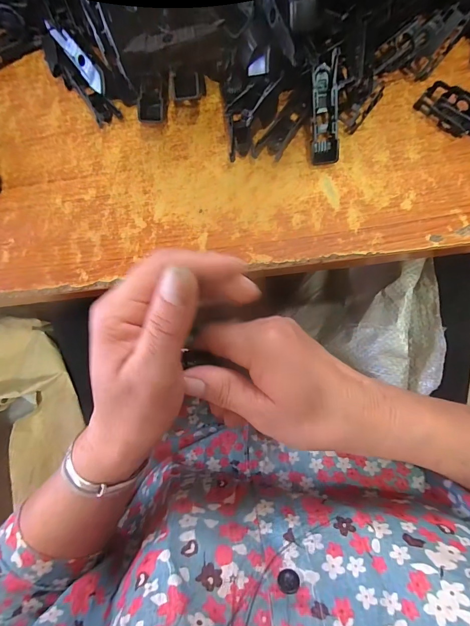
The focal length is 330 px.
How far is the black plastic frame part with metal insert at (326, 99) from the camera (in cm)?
22.8
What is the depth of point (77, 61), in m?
0.245
